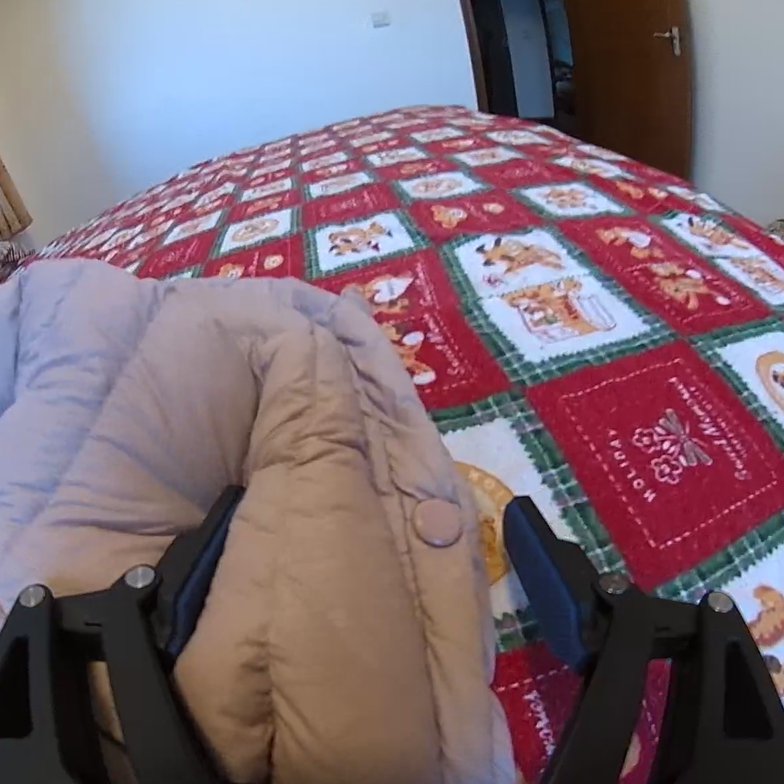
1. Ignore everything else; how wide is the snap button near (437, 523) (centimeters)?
1.3 centimeters.
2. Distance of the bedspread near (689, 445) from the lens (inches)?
4.8 inches.
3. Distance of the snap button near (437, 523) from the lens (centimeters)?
10.1 centimeters.
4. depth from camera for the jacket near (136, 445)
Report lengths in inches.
4.2 inches.
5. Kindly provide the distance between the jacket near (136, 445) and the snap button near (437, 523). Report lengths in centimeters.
9.0 centimeters.
